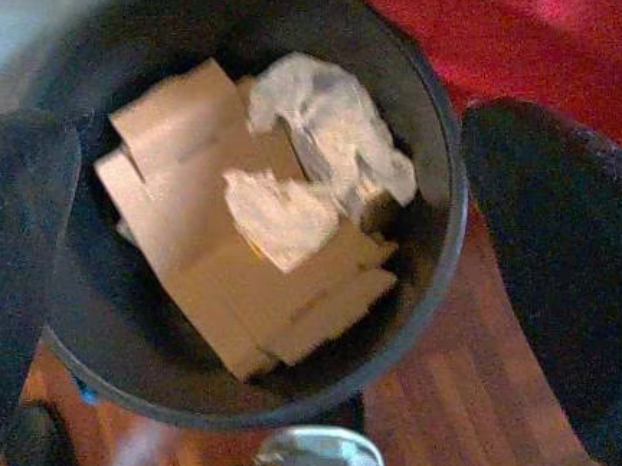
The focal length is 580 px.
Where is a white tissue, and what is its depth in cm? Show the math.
Pixel: (287, 219)
Opposite edges: (244, 171), (320, 247)
Size in the image = √((320 - 244)² + (247 - 171)²) = 107 px
True size ≈ 9.5 cm
Depth = focal length × true size / size in the image = 580 × 9.5 / 107 = 51.5 cm
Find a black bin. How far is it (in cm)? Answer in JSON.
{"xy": [120, 309], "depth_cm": 46.3}
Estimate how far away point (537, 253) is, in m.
0.081
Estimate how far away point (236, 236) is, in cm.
52.5
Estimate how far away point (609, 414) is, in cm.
6.8
